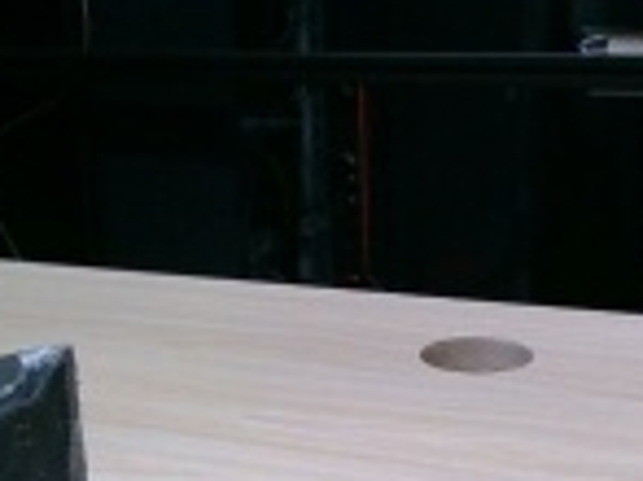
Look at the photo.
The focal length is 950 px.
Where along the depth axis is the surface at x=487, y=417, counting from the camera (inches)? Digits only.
14.0
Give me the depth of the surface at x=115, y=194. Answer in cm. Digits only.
129.9
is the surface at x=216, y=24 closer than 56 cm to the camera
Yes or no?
No
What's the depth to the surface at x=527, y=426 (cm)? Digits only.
34.5
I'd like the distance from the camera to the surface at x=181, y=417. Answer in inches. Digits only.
14.7
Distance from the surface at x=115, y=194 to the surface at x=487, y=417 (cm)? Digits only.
100.5
